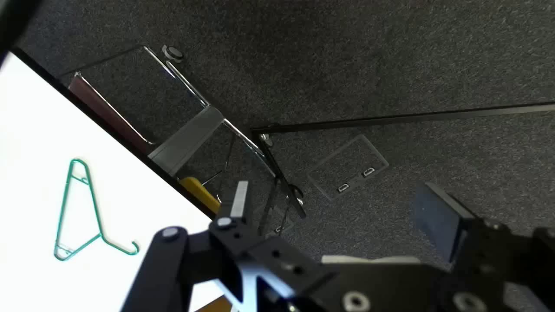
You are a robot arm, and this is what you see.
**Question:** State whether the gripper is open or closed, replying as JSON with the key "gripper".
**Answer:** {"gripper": "open"}

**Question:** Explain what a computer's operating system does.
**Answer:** It manages the computer's hardware and lets other programs run on it.

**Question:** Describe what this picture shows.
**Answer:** A wrist camera looks down past a black gripper at a white table with a green clothes hanger on it, beside a dark carpeted floor with metal-framed furniture.

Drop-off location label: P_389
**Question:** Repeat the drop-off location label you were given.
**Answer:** P_389

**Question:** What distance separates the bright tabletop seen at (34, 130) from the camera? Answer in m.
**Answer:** 0.69m

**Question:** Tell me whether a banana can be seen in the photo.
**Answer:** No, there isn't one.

